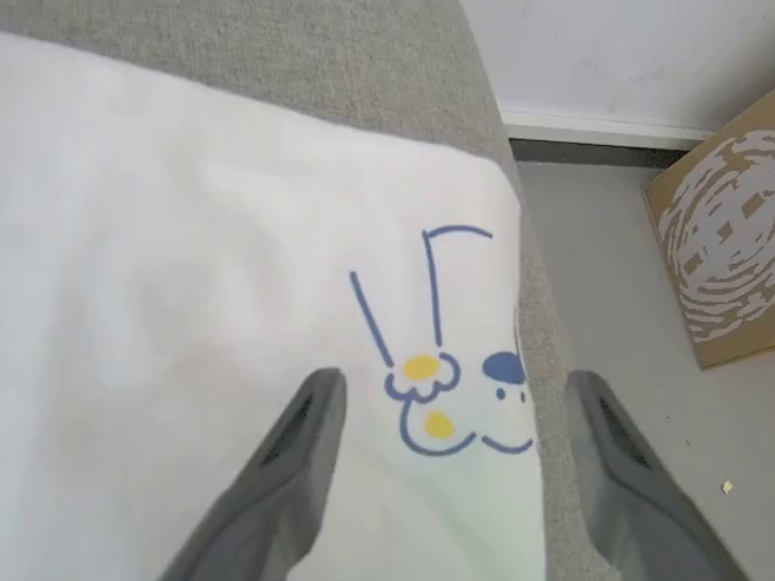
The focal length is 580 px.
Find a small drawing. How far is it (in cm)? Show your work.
Position in the image: (737, 220)
Edge pixels: (718, 145), (770, 307)
Size in pixels = √((770 − 718)² + (307 − 145)²) = 170 px
Actual size ≈ 18.6 cm
Depth = focal length × actual size ÷ size in pixels = 580 × 18.6 ÷ 170 = 63.5 cm
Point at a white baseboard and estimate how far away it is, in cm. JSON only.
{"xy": [529, 126], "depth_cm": 62.3}
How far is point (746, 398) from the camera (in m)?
0.684
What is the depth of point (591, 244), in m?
0.673
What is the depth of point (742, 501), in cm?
63.5
